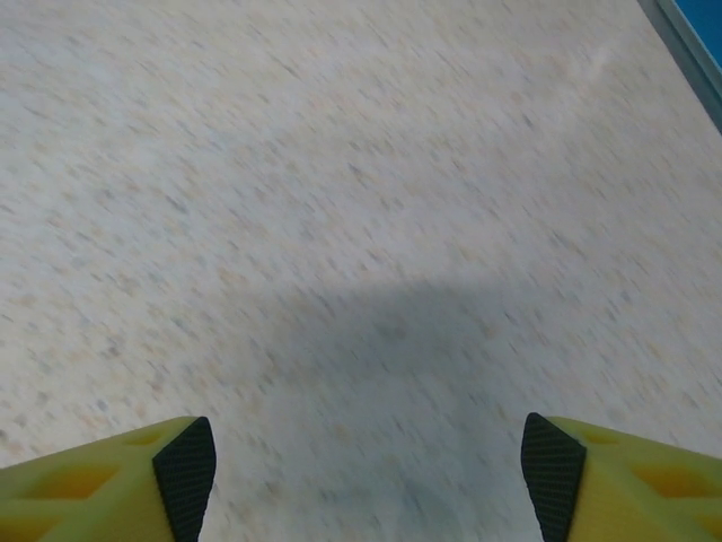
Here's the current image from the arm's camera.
From the viewpoint of this photo, the point at (590,230) is 21.3 centimetres away.
The distance between the lens and the point at (333,351) is 17.6 centimetres.
The point at (325,469) appears at a camera distance of 15.6 centimetres.
Relative to the camera, the point at (419,22) sits at a depth of 27.9 centimetres.
Between the point at (473,454) and the point at (413,184), the one closer to the camera is the point at (473,454).
By my estimate, the point at (632,373) is 18.0 centimetres from the camera.
The 3D distance between the point at (325,469) and the point at (632,373) comes to 13.0 centimetres.
